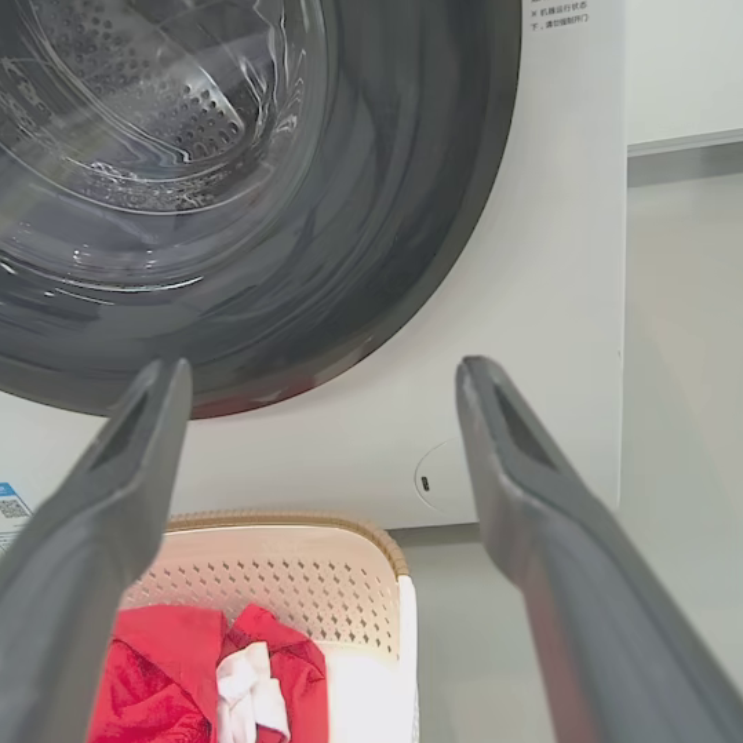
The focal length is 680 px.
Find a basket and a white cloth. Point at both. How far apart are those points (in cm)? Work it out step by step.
Basket: pixel (295, 561), depth ≈ 50.6 cm
White cloth: pixel (252, 699), depth ≈ 46.0 cm
Offset across the image ≈ 8.5 cm
Depth offset = 50.6 - 46.0 = 4.6 cm
Distance = sqrt(offset across the image^2 + depth offset^2) = sqrt(8.5^2 + 4.6^2) = 9.7 cm
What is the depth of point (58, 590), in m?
0.071
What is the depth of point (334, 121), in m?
0.367
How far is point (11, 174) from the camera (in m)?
0.444
